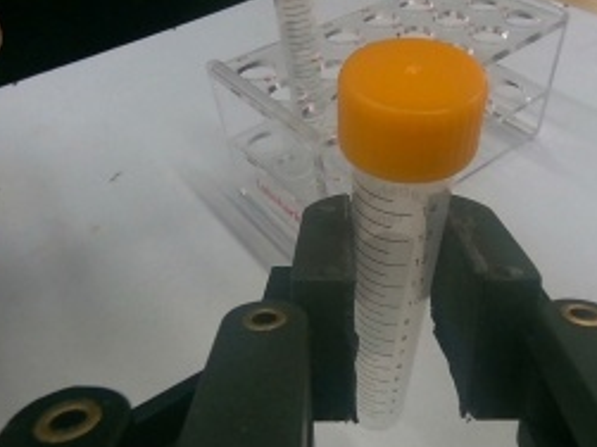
The Euclidean distance from pixel (44, 281) to the orange-capped tube at (400, 215) measures 227 millimetres.
Along the camera's viewing axis, pixel (393, 362) is 103 millimetres out.
The depth of the orange-capped tube at (400, 215) is 74 millimetres.
